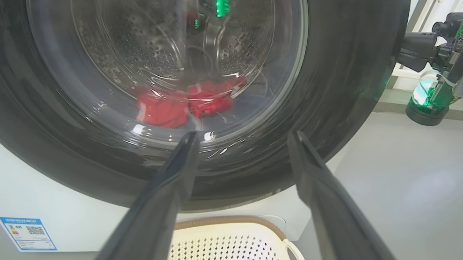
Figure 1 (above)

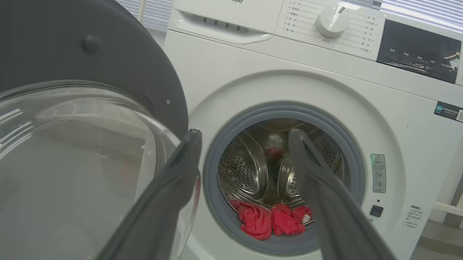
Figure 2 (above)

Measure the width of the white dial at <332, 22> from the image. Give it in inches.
~2.5 inches
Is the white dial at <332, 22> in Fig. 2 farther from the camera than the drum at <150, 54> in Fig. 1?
yes
